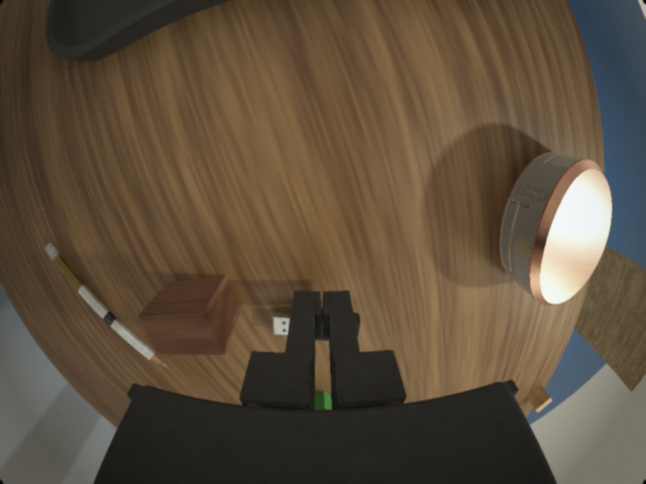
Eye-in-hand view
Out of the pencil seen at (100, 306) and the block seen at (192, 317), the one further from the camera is the pencil.
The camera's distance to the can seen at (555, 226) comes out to 0.076 meters.
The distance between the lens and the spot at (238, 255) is 0.115 meters.
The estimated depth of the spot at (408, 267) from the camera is 0.120 meters.
